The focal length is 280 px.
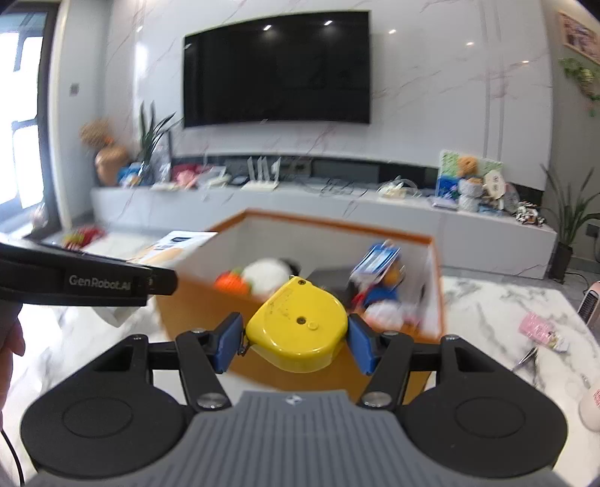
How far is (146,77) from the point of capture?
65.85 inches

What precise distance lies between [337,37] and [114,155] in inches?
71.04

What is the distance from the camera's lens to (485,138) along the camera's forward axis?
4.068 ft

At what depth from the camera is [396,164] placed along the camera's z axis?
1517 millimetres

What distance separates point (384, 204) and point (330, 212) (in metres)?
0.283

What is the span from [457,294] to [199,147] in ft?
6.091

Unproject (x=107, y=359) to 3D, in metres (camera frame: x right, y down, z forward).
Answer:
(-0.059, 0.034, 0.070)

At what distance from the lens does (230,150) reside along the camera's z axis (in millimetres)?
1742

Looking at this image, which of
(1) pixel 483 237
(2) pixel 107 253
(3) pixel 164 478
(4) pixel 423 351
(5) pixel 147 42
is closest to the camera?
(3) pixel 164 478

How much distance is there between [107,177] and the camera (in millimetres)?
1837

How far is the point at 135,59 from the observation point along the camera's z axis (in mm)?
1626

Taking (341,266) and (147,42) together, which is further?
(147,42)

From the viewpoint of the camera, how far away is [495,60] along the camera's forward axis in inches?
39.75

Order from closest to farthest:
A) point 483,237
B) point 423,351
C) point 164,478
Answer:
point 164,478 < point 423,351 < point 483,237

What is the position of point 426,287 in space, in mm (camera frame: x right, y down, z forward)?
(167, 45, 329)

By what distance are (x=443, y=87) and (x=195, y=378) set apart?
5.630 feet

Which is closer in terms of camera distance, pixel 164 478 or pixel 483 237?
pixel 164 478

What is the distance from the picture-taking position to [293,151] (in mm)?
1632

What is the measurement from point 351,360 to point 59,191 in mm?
2701

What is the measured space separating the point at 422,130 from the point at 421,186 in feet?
1.110

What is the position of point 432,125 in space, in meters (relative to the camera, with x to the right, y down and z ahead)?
(0.774, -0.714, 1.321)

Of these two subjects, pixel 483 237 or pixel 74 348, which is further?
pixel 483 237

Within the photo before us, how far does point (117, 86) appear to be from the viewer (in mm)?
1772
